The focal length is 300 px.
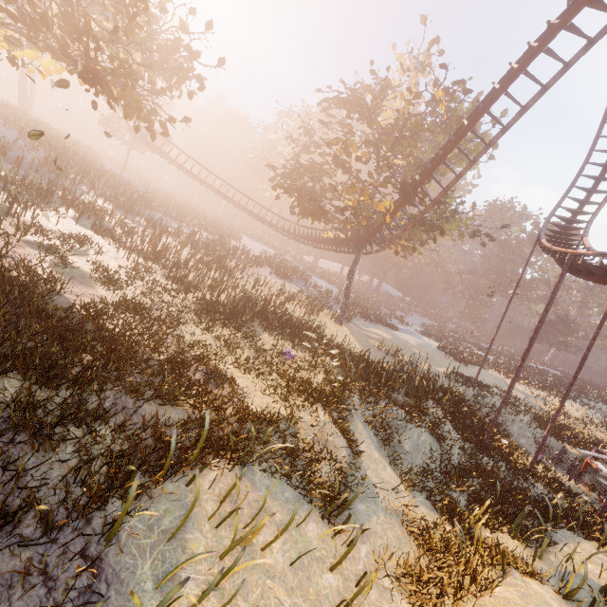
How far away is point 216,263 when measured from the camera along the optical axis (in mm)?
21859

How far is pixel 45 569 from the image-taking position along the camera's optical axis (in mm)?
3492

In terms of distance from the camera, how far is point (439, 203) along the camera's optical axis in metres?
18.8

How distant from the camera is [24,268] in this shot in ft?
30.6

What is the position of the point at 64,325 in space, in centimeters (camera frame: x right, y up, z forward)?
(-601, -56, 761)

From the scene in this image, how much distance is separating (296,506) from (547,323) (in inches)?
2344

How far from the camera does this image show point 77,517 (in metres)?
3.97

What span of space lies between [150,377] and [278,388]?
456cm

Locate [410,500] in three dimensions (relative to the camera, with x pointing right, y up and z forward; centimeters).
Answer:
(310, -571, 880)

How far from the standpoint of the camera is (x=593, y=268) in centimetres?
1218

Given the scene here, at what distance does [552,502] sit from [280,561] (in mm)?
10883

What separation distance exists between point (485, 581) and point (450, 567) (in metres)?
0.76

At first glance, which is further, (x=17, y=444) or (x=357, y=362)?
(x=357, y=362)

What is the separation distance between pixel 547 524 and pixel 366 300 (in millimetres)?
41664

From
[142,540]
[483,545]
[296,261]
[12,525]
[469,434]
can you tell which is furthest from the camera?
[296,261]

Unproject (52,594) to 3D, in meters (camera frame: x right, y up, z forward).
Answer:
(-2.78, -3.22, 3.36)

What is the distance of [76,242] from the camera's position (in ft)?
42.6

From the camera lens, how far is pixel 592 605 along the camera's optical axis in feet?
24.2

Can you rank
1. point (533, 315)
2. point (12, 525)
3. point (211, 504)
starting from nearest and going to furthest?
1. point (12, 525)
2. point (211, 504)
3. point (533, 315)

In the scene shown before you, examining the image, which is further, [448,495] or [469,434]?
[469,434]

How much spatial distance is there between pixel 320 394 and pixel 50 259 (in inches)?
419

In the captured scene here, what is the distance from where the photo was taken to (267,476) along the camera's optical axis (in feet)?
23.1
